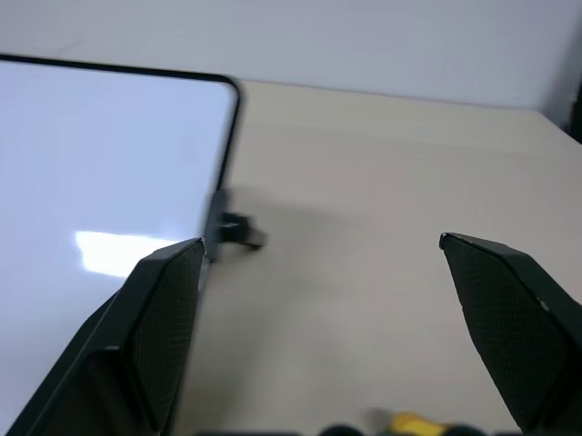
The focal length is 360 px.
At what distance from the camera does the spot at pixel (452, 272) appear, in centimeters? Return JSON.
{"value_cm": 10.0}
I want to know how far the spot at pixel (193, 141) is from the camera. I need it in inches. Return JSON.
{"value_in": 7.1}
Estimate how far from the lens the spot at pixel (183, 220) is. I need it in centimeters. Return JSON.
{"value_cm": 16.8}
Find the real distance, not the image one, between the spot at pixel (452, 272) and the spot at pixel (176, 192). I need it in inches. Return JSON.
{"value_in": 5.0}
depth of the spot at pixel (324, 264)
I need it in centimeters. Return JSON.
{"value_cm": 26.4}
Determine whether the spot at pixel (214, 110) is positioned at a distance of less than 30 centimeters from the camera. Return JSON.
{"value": true}
